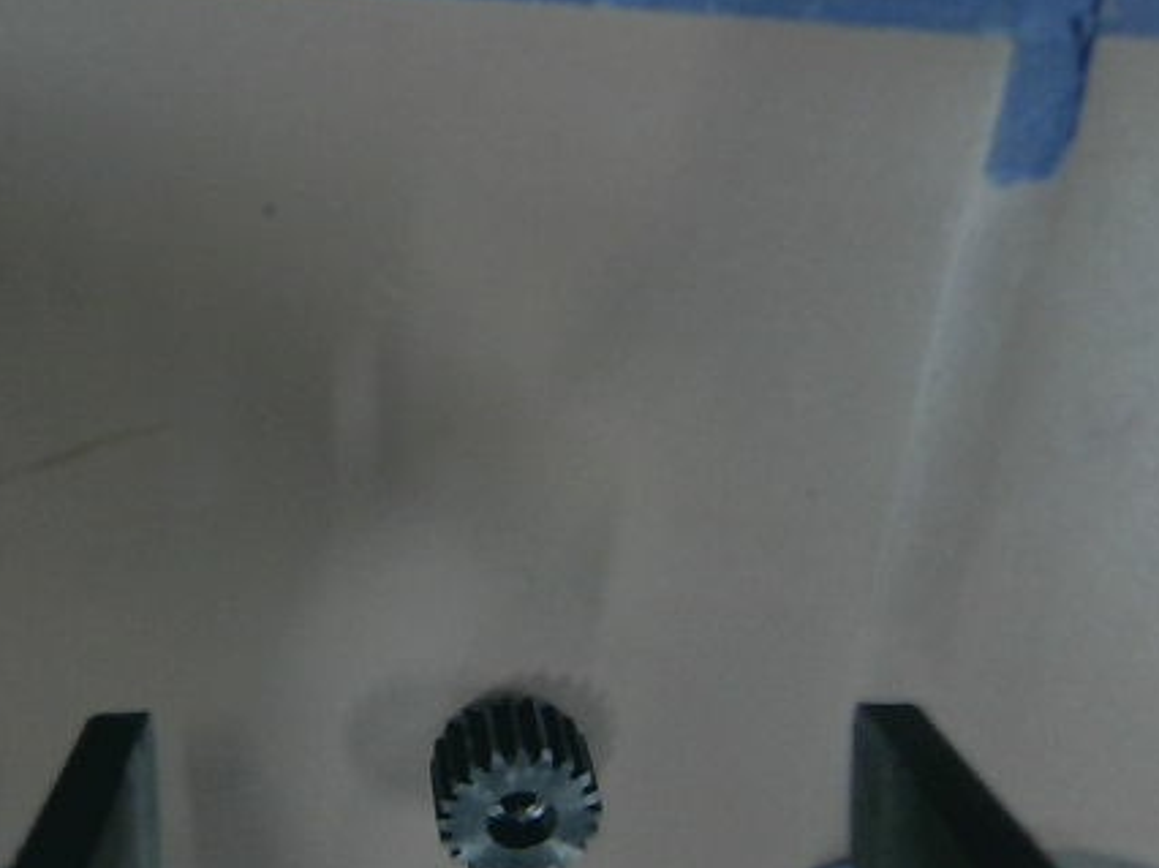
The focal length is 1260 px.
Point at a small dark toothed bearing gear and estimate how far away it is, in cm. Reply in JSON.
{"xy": [515, 785], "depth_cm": 16.3}
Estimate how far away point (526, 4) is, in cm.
13.8
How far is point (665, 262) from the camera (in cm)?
15.0
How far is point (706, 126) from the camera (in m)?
0.144
